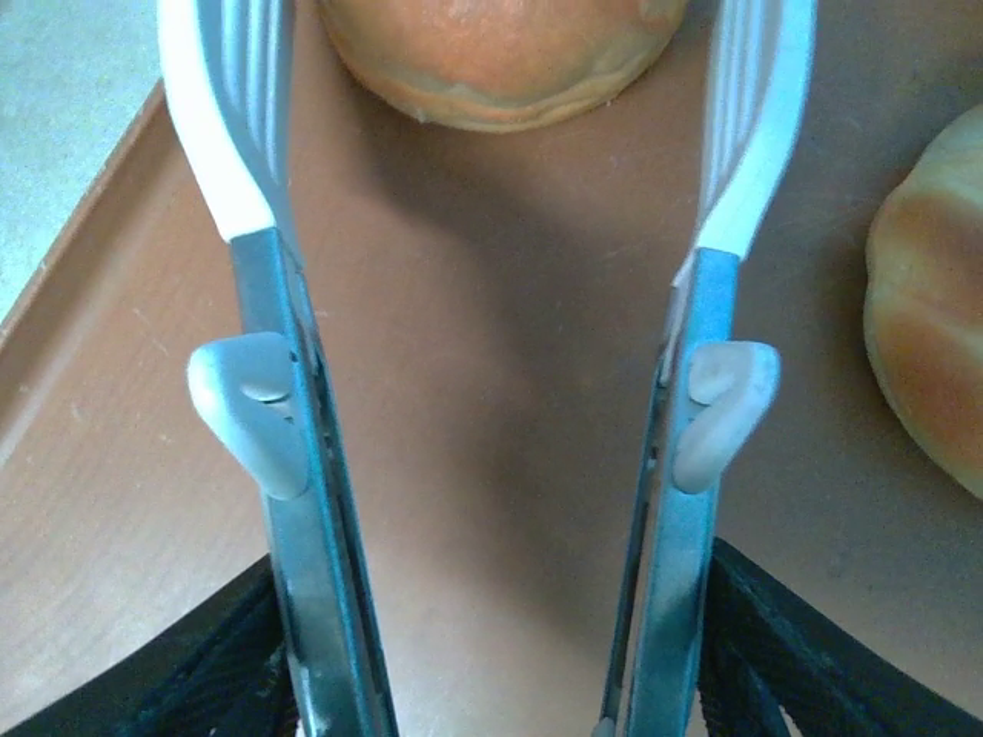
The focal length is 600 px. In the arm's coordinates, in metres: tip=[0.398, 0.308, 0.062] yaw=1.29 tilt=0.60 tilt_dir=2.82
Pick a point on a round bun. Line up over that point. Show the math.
Round bun: at (499, 56)
Where the gripper would land: (497, 527)
Gap right in the image ~ 0.000 m
Gap up in the image ~ 0.096 m
Image right, in the arm's axes = (cos(yaw), sin(yaw)) = (cos(1.29), sin(1.29)) = (0.277, 0.961)
Image up, in the arm's axes = (-sin(yaw), cos(yaw)) = (-0.961, 0.277)
Move = gap right * image right + gap up * image up = 0.000 * (0.277, 0.961) + 0.096 * (-0.961, 0.277) = (-0.092, 0.027) m
New position = tip + move = (0.398, 0.308) + (-0.092, 0.027) = (0.306, 0.335) m
Length of the move = sqrt((-0.092)**2 + 0.027**2) = 0.096 m
Lined up before the move (within 0.02 m)? 0.096 >= 0.02, so no
